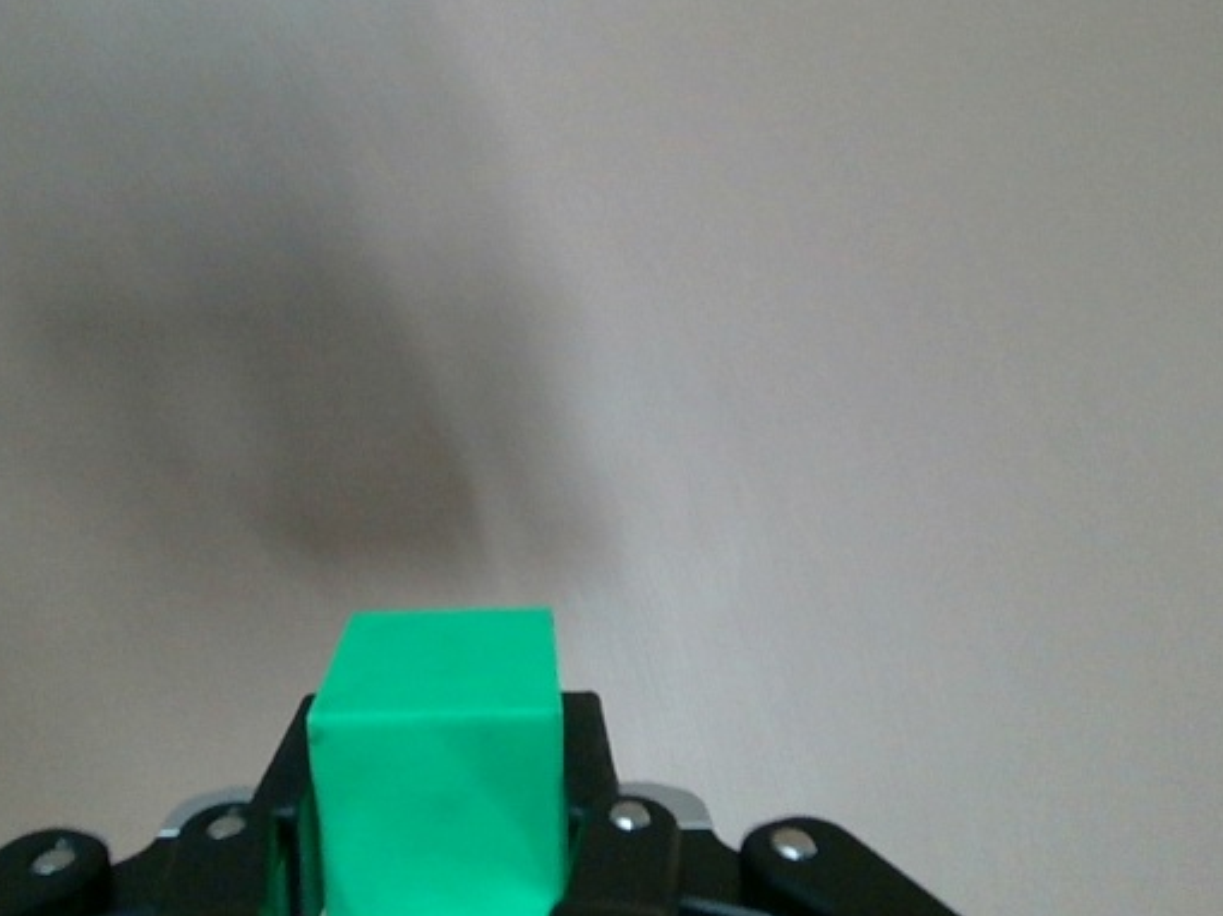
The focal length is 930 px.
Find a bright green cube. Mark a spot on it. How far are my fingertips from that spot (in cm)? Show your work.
Where the fingertips would meet: at (450, 742), depth ≈ 16.4 cm
Bright green cube: at (440, 713), depth ≈ 12.4 cm
Ahead = object depth − fingertip depth = 12.4 − 16.4 = -4.0 cm
Right of the fingertips ≈ 0.1 cm
Down from the fingertips ≈ -1.8 cm
Straight-line distance = √(ahead² + right² + down²) = √((-4.0)² + 0.1² + (-1.8)²) = 4.4 cm
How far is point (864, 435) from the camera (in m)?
0.230
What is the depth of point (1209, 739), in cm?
23.5
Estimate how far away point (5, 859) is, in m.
0.107
